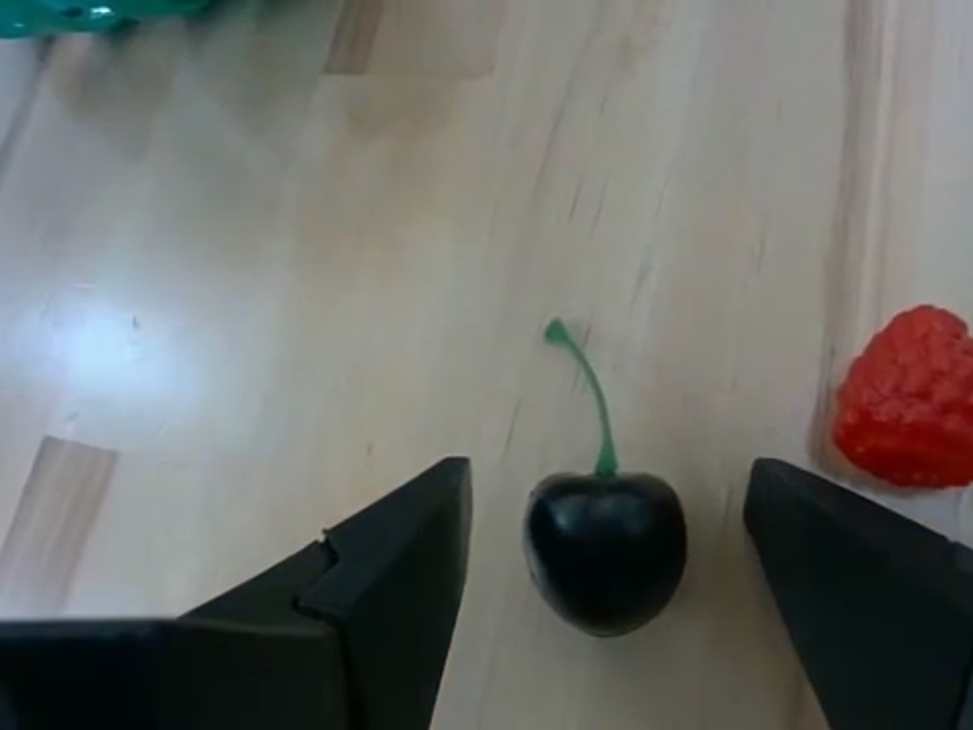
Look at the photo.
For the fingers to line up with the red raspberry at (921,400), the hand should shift 4 centimeters right.
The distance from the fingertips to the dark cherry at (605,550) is 2 centimeters.
